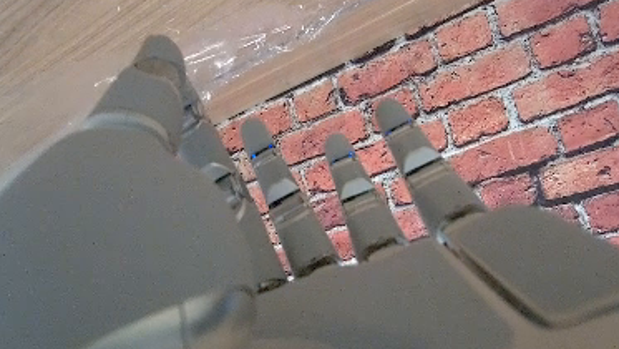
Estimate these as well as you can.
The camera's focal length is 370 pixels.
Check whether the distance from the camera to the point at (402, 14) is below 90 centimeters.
yes
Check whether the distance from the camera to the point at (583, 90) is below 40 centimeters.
no
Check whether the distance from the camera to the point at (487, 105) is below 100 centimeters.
yes
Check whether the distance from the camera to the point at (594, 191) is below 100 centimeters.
yes
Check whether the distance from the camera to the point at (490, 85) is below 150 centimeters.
yes
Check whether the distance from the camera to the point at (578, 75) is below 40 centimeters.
no
